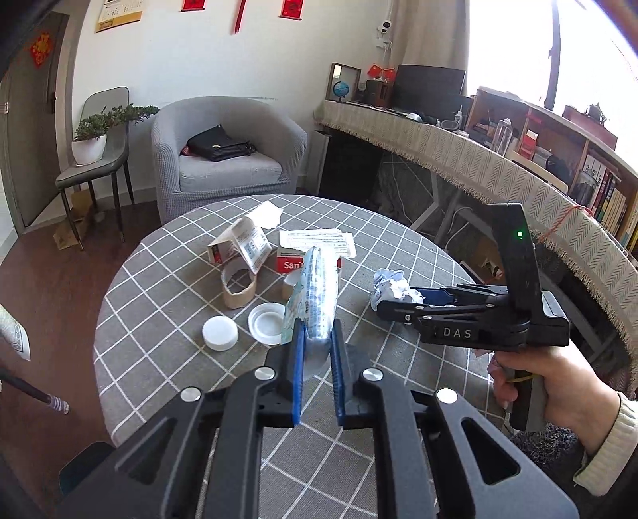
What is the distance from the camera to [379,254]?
339mm

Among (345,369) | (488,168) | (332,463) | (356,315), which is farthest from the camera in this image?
(488,168)

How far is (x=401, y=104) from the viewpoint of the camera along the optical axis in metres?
1.367

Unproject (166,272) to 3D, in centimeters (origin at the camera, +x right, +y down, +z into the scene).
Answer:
(-16.9, 0.8, 23.8)

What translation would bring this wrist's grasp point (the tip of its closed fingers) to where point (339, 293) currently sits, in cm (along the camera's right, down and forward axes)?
(2.4, -0.3, 13.3)

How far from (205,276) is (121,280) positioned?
0.107 m

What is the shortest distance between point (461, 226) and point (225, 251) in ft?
3.749

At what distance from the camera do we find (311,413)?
6.20 inches

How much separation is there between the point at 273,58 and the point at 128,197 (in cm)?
131.9

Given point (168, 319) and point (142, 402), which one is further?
point (168, 319)

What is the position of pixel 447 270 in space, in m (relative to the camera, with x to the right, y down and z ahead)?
(0.198, 0.008, 0.338)

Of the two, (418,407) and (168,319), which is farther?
(168,319)

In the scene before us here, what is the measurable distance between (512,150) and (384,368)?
93.6 cm

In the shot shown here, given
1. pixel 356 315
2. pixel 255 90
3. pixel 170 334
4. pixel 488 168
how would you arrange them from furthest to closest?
pixel 255 90 → pixel 488 168 → pixel 356 315 → pixel 170 334

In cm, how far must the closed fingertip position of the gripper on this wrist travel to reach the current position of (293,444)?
9.2

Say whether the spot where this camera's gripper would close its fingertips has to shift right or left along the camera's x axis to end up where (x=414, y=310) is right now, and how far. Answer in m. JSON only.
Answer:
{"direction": "right", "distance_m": 0.082}

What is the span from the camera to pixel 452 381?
191mm

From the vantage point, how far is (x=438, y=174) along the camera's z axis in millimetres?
827

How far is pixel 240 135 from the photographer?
1194 mm

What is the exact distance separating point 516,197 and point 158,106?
70.94 inches

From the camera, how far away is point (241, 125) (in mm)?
1180

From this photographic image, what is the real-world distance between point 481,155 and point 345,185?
3.643ft

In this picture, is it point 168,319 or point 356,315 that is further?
point 356,315

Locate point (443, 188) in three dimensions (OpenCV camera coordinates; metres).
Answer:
(0.645, -0.389, 1.091)

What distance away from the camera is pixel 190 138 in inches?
43.57

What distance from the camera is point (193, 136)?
3.666 ft

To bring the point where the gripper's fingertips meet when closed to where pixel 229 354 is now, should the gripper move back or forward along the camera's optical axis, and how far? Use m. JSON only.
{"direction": "forward", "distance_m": 0.054}
